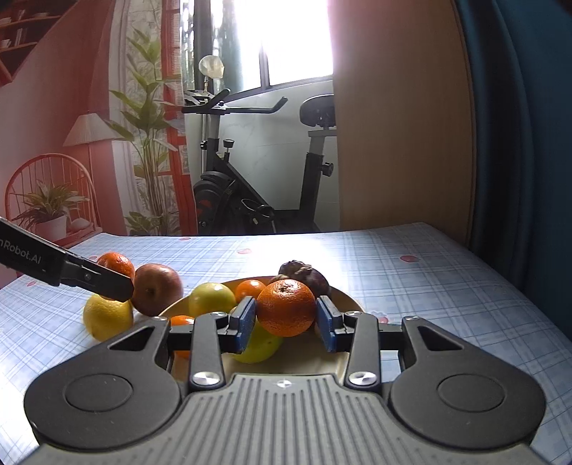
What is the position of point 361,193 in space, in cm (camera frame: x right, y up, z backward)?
(18.5, 10.4, -61.6)

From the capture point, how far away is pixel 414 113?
48.2cm

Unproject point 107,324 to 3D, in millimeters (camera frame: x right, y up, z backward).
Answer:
(-175, -86, -214)

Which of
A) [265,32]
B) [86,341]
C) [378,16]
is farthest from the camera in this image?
[265,32]

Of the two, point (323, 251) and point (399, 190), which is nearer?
point (323, 251)

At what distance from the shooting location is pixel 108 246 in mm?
568

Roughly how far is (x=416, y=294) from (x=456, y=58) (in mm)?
494

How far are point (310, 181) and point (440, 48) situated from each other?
72.4 centimetres

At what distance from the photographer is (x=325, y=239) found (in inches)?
19.62

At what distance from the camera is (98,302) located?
0.734 feet

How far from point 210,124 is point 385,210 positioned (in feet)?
3.46

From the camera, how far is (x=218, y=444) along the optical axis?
0.04 m

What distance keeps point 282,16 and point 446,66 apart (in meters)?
1.46

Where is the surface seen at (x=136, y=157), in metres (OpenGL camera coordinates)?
(-0.665, 0.358, -1.044)

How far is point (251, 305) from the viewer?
128 mm

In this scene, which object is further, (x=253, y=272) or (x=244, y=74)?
(x=244, y=74)

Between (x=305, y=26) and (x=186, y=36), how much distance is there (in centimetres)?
97.4

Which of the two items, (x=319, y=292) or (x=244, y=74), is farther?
(x=244, y=74)

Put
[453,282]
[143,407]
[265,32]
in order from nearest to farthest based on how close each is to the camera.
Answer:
[143,407], [453,282], [265,32]

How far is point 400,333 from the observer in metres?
0.09

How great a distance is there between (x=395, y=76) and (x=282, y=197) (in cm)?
108.9

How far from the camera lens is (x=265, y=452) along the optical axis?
3.8cm

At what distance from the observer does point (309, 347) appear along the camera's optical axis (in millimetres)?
223
